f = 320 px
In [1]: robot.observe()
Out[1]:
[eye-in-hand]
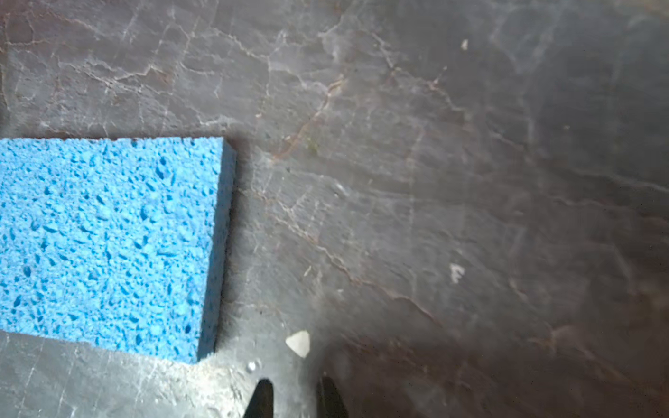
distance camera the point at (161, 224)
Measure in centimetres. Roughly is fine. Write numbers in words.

Eleven centimetres

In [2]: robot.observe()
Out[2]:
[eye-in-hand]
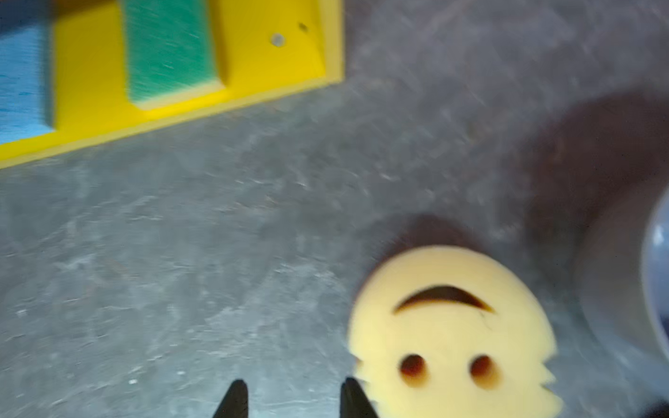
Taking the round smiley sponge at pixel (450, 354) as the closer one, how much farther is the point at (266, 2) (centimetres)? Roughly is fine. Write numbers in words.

Six centimetres

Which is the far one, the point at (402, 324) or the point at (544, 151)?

The point at (544, 151)

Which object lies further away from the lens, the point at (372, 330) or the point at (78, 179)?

The point at (78, 179)

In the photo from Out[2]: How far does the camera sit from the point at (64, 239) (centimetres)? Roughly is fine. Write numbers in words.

Twenty-three centimetres

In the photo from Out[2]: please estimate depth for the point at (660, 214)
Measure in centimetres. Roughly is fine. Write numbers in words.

Fourteen centimetres

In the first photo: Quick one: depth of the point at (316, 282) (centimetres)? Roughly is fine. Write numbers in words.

Twelve centimetres

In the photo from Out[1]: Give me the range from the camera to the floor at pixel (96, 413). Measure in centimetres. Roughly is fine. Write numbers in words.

Eleven centimetres

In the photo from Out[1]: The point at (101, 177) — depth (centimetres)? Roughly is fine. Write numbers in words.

Twelve centimetres

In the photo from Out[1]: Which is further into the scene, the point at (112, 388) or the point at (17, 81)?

The point at (17, 81)

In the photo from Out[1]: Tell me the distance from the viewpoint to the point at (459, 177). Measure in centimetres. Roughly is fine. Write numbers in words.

Twelve centimetres

